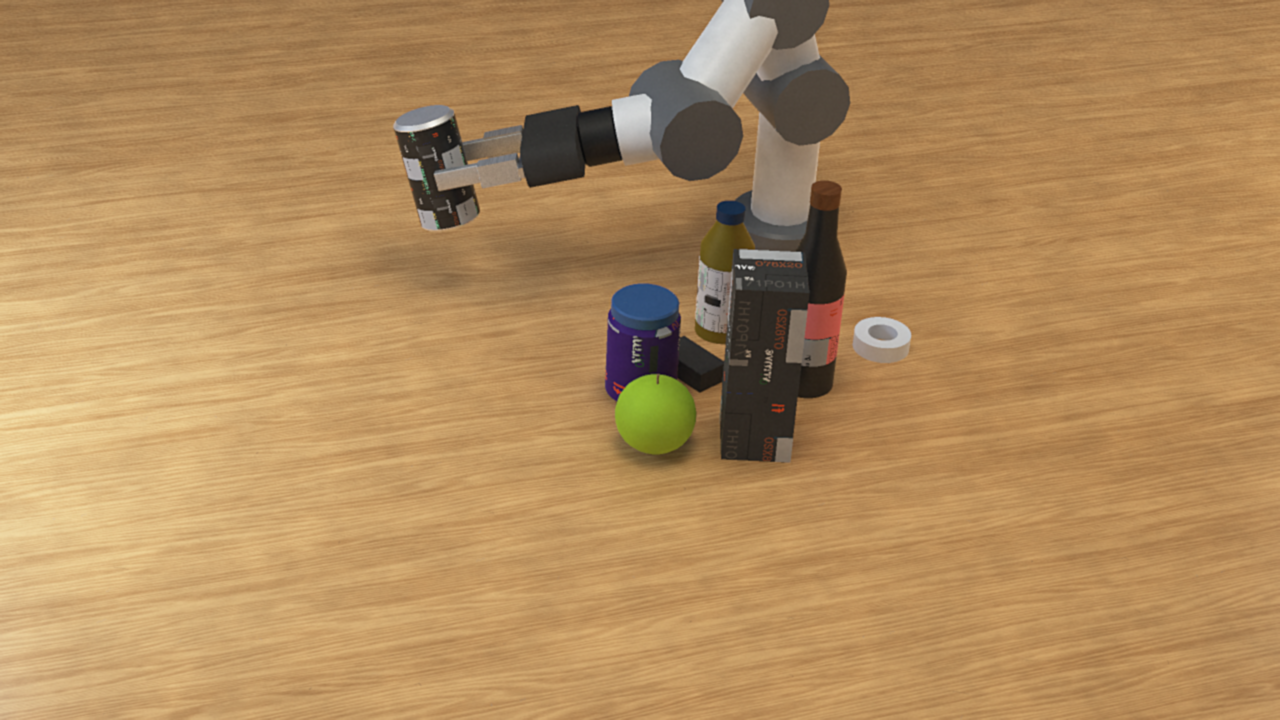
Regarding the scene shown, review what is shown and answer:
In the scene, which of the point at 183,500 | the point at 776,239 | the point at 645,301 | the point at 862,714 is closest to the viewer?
the point at 862,714

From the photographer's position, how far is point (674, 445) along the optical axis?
1808mm

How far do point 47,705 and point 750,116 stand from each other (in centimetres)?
127.8

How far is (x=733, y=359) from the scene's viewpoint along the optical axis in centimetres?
176.5

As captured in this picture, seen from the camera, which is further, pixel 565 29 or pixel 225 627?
pixel 565 29

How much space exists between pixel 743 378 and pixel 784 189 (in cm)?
41.1

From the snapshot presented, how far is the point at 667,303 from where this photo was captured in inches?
73.11

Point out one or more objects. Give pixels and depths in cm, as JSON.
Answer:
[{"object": "bottle", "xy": [719, 270], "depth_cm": 195.2}, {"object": "jar", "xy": [641, 336], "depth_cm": 184.1}]

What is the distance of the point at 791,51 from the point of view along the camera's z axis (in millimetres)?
2020

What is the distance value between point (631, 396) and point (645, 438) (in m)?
0.043

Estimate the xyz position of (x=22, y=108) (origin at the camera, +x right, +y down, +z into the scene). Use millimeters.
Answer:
(-789, -321, 2381)

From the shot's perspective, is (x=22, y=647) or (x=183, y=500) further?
(x=183, y=500)

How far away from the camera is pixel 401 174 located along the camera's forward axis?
2.282m

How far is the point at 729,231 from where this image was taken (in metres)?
1.939

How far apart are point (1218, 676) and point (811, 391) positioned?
1.671 feet

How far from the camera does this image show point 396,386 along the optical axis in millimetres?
1910

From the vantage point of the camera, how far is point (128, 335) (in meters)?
1.965

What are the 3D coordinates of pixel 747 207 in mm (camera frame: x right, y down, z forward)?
(126, -178, 2181)
